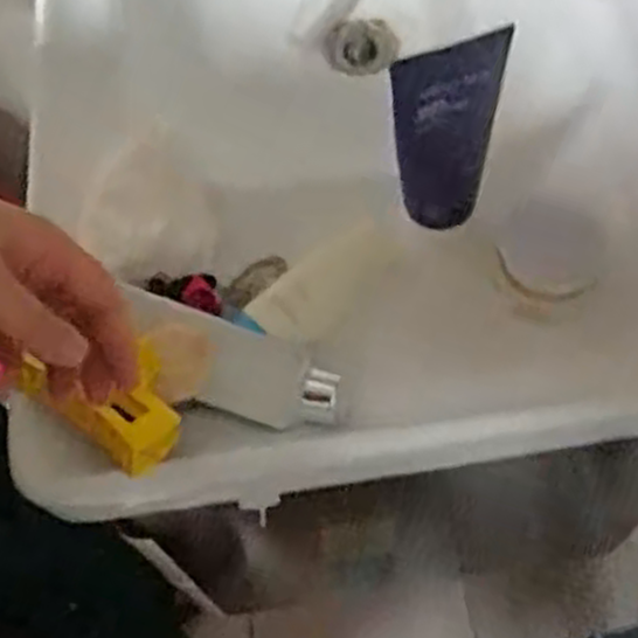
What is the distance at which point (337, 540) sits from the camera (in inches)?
48.47

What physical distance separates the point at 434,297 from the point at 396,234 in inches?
2.13

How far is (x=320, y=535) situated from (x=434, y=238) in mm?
703

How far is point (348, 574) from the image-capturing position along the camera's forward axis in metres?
1.236

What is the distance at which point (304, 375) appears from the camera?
0.567m

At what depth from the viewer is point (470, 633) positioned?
1.187 m

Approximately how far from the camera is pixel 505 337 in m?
0.594

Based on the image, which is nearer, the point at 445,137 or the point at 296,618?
the point at 445,137

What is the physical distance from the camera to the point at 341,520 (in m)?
1.223

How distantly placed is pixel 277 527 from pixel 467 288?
2.376 feet

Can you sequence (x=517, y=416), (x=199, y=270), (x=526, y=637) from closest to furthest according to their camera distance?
(x=517, y=416) < (x=199, y=270) < (x=526, y=637)

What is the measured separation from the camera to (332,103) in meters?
0.881

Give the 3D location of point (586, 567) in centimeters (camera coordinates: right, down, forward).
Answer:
(32.0, 29.7, 109.8)

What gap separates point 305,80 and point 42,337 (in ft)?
1.729

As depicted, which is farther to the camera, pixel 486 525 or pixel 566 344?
pixel 486 525

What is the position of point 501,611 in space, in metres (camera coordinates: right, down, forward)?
(0.230, 0.365, 1.159)

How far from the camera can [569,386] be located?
0.560 m

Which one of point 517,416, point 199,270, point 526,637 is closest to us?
point 517,416

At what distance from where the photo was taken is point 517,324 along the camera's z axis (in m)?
0.594

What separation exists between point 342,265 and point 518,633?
0.715 meters

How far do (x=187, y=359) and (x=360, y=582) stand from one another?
0.749m

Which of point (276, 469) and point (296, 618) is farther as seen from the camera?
point (296, 618)

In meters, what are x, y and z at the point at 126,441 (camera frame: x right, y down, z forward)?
(-0.105, 0.067, 0.522)
